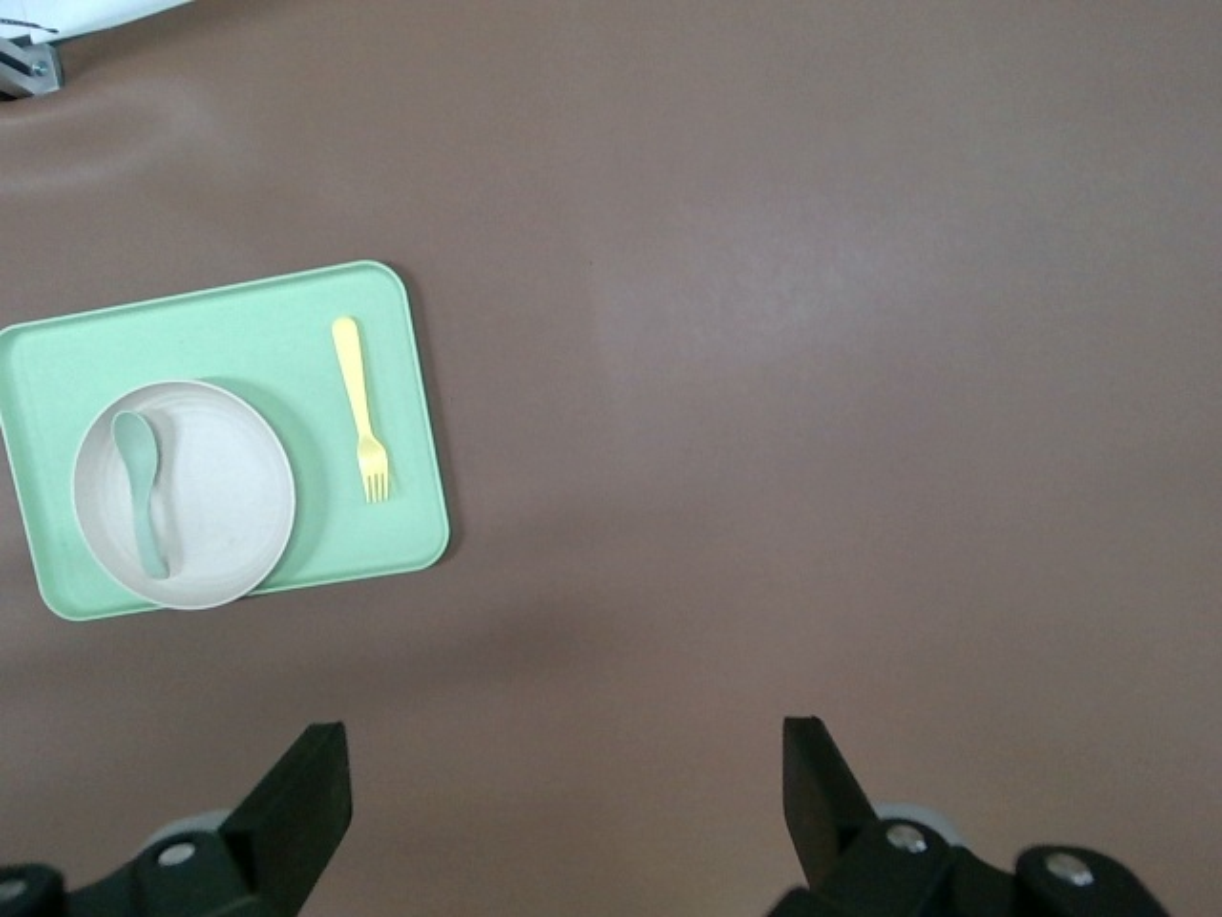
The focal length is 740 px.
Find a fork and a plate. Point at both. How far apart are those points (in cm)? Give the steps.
Fork: at (371, 453), depth ≈ 63.3 cm
Plate: at (222, 491), depth ≈ 64.4 cm
Difference across the image ≈ 13.9 cm
Depth difference = 64.4 - 63.3 = 1.1 cm
Distance = √(difference across the image² + depth difference²) = √(13.9² + 1.1²) = 13.9 cm
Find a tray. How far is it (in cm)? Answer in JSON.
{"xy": [252, 339], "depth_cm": 63.2}
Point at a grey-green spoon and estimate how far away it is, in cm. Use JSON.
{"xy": [128, 428], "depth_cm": 63.1}
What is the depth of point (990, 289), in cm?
59.5
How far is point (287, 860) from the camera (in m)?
0.120
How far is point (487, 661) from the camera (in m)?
0.652
